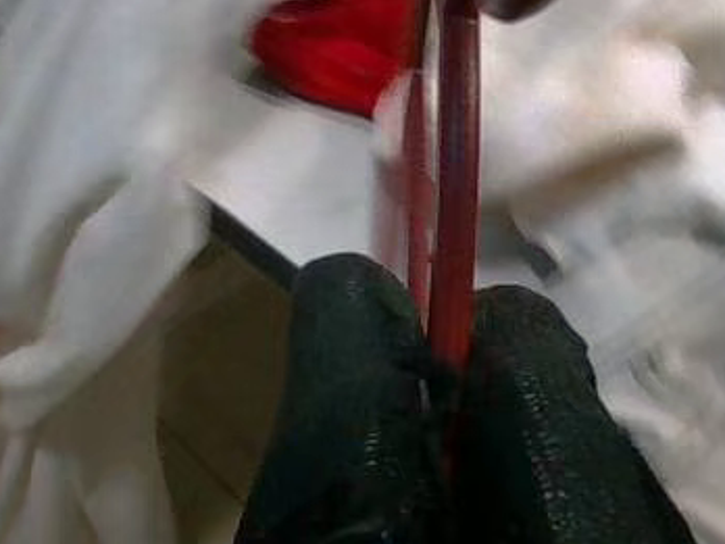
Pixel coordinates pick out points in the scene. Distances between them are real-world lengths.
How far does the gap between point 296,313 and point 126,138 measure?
25.8 cm

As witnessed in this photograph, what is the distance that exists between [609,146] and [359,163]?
0.105m

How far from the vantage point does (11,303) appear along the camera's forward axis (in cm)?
35.7

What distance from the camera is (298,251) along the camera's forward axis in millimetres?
305

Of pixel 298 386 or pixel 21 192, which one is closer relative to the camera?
pixel 298 386

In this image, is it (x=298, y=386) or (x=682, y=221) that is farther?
(x=682, y=221)

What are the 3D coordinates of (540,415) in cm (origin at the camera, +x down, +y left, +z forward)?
(1.1, -1.4, 6.7)

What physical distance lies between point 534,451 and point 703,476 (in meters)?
0.226

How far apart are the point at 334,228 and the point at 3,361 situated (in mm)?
166

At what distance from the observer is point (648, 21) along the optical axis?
0.325m

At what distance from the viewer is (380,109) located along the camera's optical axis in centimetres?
36.2

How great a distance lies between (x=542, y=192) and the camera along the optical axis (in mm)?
292

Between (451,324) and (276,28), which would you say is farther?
(276,28)

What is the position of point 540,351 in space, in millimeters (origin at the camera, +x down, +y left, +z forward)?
(7, -16, 76)

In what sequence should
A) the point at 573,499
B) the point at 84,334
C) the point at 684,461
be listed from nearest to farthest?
the point at 573,499, the point at 684,461, the point at 84,334

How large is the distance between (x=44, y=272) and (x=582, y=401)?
1.036 feet

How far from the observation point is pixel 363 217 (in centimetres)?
32.4

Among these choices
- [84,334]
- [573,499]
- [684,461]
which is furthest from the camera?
[84,334]

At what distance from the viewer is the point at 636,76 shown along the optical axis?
1.014ft

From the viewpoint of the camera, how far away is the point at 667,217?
276 millimetres

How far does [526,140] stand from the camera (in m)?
0.299

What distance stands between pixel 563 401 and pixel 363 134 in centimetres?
30.4

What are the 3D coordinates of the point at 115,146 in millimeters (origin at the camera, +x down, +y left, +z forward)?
(-48, 96, 323)
